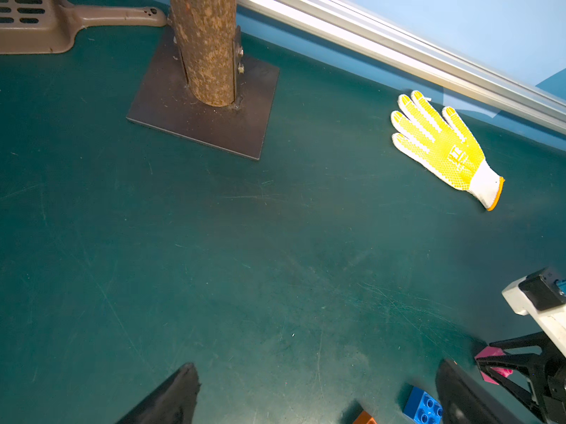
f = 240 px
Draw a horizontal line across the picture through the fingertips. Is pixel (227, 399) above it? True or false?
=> False.
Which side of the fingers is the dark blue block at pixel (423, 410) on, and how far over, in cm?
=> 11.8 centimeters right.
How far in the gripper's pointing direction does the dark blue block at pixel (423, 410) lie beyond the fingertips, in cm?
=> 8.6 centimeters.
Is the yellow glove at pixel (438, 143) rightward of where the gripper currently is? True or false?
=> True.
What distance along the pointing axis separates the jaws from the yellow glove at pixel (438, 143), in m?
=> 0.339 meters.
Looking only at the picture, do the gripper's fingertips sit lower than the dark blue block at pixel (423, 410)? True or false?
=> False.
